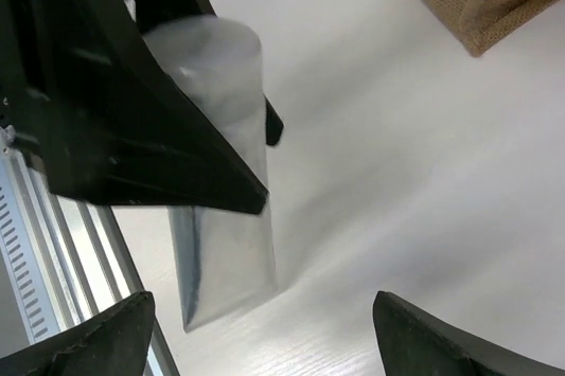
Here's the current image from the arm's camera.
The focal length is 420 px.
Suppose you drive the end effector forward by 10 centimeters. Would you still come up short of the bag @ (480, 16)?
yep
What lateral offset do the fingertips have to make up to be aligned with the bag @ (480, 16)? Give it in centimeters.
right: 16.2
